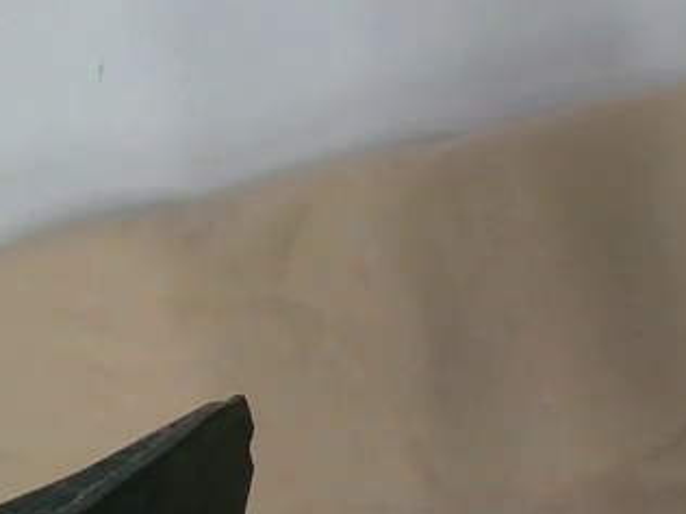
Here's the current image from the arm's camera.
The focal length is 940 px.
[INFO] depth at the surface at 155,139: 266 millimetres
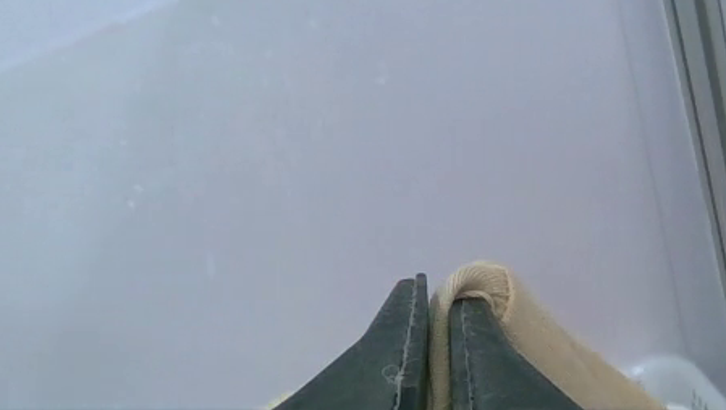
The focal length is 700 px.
[INFO] depth at the surface at 679,141: 578 millimetres
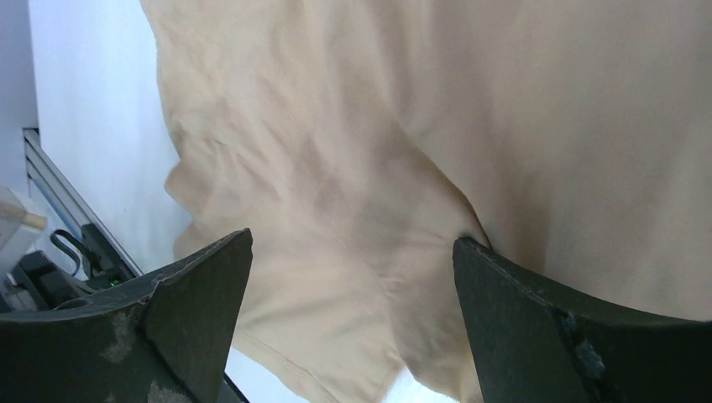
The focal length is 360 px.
[INFO] depth at the surface at 583,144: 119 millimetres
